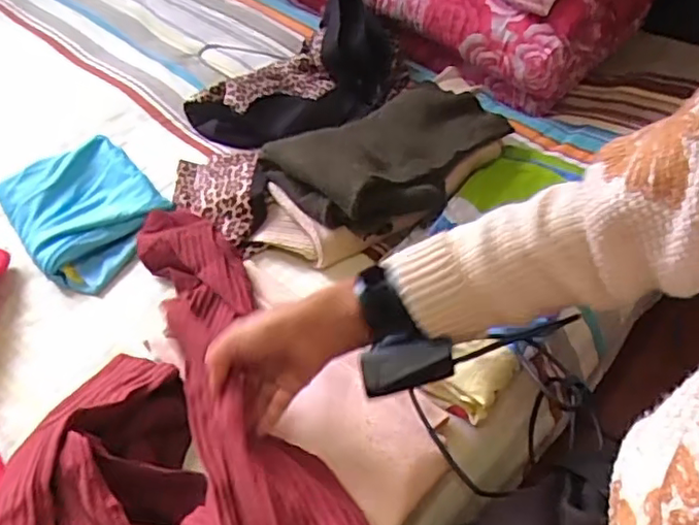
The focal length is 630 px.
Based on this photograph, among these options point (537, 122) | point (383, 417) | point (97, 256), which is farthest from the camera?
point (537, 122)

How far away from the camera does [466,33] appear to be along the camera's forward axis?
0.895 metres

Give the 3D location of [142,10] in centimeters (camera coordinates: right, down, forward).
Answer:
(-34.8, -42.6, 107.5)

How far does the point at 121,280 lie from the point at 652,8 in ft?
2.994

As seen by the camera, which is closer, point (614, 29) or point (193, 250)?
point (193, 250)

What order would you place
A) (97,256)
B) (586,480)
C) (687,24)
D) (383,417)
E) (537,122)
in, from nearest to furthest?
1. (586,480)
2. (383,417)
3. (97,256)
4. (537,122)
5. (687,24)

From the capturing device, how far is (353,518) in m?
0.493

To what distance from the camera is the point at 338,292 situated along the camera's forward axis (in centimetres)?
48.9

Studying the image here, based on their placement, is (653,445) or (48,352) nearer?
(653,445)

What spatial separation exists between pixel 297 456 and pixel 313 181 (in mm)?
299

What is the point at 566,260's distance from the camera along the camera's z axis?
42.7cm

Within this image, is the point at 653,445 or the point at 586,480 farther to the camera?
the point at 586,480

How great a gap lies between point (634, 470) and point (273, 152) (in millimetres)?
529

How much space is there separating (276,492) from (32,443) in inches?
7.61

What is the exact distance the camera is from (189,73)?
953 millimetres

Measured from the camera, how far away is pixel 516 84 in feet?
2.895

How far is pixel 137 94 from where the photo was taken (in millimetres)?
906

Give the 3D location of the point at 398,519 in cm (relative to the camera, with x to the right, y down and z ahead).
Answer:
(3.9, 20.2, 50.6)

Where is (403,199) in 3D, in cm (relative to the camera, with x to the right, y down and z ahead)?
(6.2, -7.2, 71.5)

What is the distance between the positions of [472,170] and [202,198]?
0.329 m

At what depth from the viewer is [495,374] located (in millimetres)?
573

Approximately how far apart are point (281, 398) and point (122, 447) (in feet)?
0.491

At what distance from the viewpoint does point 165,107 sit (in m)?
0.900
